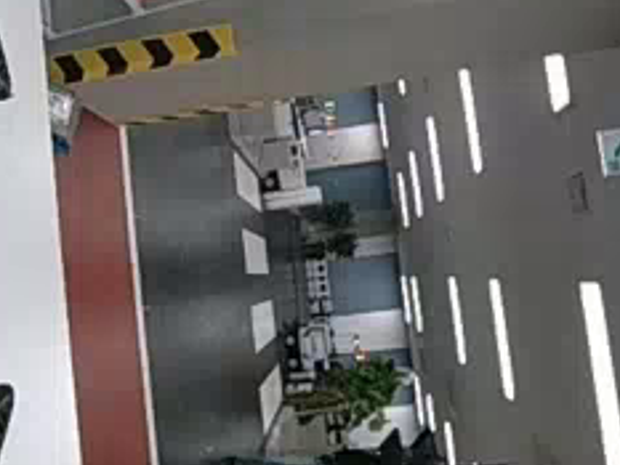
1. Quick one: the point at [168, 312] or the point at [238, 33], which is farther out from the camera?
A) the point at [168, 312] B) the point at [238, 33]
A) the point at [168, 312]
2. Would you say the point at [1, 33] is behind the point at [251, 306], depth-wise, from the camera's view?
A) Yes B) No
B) No
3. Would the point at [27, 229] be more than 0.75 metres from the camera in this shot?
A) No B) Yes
A) No
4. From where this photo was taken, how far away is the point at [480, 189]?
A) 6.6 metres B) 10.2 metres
A) 6.6 metres
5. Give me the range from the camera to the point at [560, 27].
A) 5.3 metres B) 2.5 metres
B) 2.5 metres
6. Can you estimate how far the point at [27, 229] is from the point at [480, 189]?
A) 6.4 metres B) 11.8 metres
A) 6.4 metres
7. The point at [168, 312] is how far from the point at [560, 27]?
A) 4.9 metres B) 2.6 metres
B) 2.6 metres
